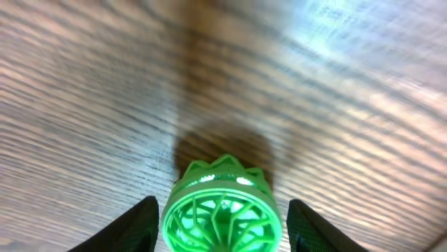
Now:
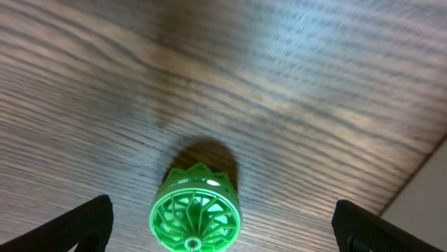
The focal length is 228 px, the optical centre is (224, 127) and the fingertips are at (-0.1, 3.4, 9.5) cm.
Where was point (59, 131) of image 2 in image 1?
[52, 109]
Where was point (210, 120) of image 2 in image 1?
[245, 99]
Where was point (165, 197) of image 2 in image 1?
[184, 198]
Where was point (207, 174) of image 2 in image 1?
[238, 170]
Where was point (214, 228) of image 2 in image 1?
[247, 242]
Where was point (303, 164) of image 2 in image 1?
[360, 161]
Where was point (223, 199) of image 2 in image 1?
[261, 204]
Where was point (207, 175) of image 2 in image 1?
[237, 171]
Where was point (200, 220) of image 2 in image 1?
[230, 230]
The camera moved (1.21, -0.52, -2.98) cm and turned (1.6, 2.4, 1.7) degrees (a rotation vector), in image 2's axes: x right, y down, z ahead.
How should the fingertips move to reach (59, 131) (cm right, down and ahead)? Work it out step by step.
Same point in image 1: (52, 109)
Lens distortion: small
Without the rotation = (52, 109) rotated by (-1.6, -2.4, -1.7) degrees = (36, 120)
Parallax in x = 36 - 59 = -23 px
Pixels from centre = 36 - 224 = -188 px
Depth = (focal length * move right - pixels from centre * move ahead) / parallax = (228 * 1.21 - (-188) * (-2.98)) / (-23) = (275.88 - 560.24) / (-23) = -284.36 / (-23) = 12.4 cm
Right of the camera = (x - centre x) * depth / focal length = (59 - 224) * 12.4 / 228 = -9.0 cm
Down from the camera = (y - centre y) * depth / focal length = (131 - 127) * 12.4 / 228 = 0.2 cm
From the fingertips = (right, down, depth) - fingertips = (-9.0, 0.2, 12.4) - (-0.1, 3.4, 9.5) = (-8.9, -3.2, 2.9) cm
Is that point where the fingertips would close? no
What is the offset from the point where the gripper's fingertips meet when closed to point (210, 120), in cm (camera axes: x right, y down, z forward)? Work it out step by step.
Same point in image 1: (245, 99)
Lens distortion: small
Without the rotation = (245, 99) rotated by (-1.6, -2.4, -1.7) degrees = (235, 105)
Parallax in x = 235 - 210 = 25 px
Pixels from centre = 235 - 224 = 11 px
Depth = (focal length * move right - pixels from centre * move ahead) / parallax = (228 * 1.21 - 11 * (-2.98)) / 25 = (275.88 - (-32.78)) / 25 = 308.66 / 25 = 12.3 cm
Right of the camera = (x - centre x) * depth / focal length = (210 - 224) * 12.3 / 228 = -0.8 cm
Down from the camera = (y - centre y) * depth / focal length = (120 - 127) * 12.3 / 228 = -0.4 cm
From the fingertips = (right, down, depth) - fingertips = (-0.8, -0.4, 12.3) - (-0.1, 3.4, 9.5) = (-0.7, -3.8, 2.8) cm
Is that point where the fingertips would close? no
